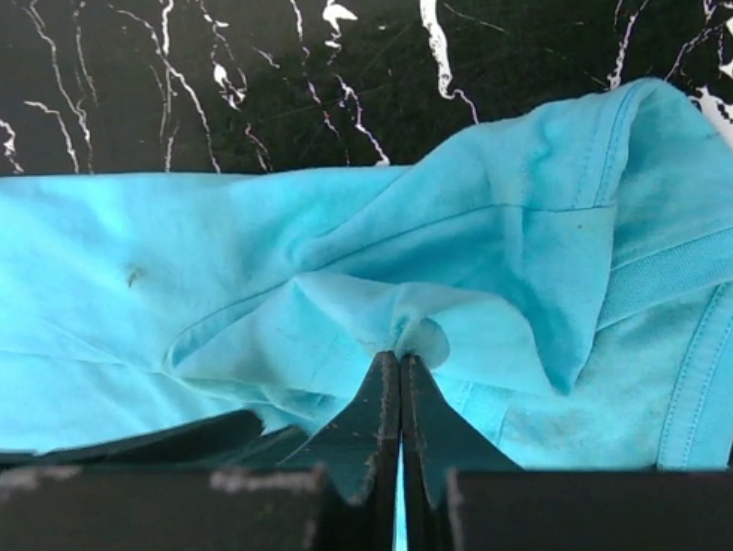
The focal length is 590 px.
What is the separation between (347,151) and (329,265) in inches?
1.76

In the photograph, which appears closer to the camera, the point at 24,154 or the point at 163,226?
the point at 163,226

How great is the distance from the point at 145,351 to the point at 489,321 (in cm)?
17.6

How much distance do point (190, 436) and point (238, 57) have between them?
0.488 ft

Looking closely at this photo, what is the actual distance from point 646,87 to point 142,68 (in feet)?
0.673

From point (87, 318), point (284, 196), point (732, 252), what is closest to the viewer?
point (732, 252)

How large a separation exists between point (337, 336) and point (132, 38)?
0.529ft

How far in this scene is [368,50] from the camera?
0.220m

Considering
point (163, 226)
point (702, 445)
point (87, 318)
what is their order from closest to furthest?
point (702, 445)
point (163, 226)
point (87, 318)

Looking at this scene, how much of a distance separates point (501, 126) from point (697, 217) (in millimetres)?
67

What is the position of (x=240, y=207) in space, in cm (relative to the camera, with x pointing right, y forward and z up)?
(-5.1, 24.4, 2.8)

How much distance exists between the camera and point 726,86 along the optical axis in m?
0.176

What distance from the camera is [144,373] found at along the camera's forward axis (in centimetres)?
28.8

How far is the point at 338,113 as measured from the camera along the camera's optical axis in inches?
9.02

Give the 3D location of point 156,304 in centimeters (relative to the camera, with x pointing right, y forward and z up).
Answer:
(-9.4, 27.1, -1.3)

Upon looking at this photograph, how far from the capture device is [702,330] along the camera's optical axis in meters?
0.185

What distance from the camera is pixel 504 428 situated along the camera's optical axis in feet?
0.726

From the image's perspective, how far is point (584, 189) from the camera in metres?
0.175

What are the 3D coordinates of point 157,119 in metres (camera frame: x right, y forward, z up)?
(-0.091, 0.264, 0.068)

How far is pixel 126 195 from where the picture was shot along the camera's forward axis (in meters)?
0.270

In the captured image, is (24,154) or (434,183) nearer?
(434,183)

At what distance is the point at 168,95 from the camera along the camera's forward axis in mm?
259
